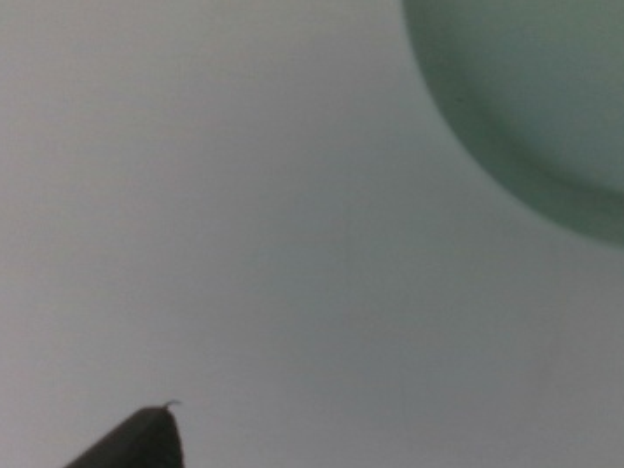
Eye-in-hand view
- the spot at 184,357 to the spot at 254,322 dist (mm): 26
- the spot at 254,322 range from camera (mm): 273
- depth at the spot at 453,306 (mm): 270
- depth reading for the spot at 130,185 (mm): 275
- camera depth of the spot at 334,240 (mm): 272
